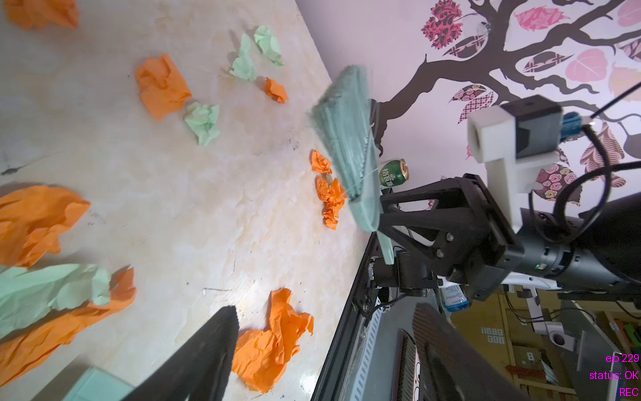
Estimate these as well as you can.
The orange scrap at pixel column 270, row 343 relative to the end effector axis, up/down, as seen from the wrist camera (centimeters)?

down by 21.3

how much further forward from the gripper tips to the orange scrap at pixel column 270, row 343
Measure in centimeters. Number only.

11.9

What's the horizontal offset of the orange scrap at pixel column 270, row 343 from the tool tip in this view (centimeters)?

left by 6.7

